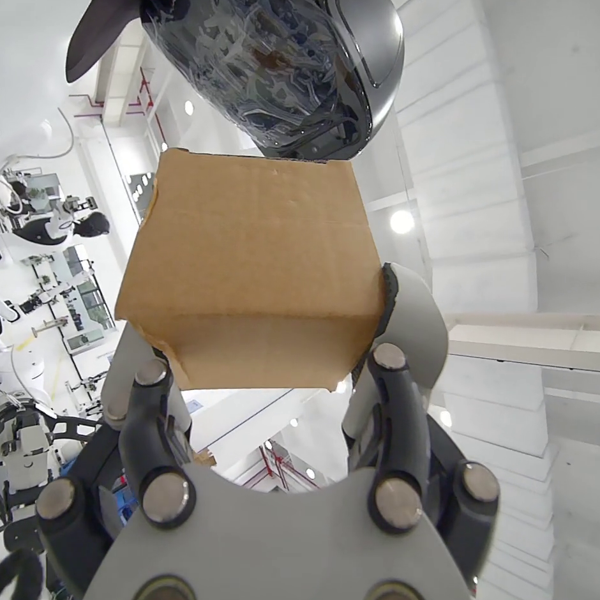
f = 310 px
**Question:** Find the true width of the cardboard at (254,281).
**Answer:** Around 7.8 centimeters, I'd say.

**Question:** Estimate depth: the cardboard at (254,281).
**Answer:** Approximately 9.3 centimeters.

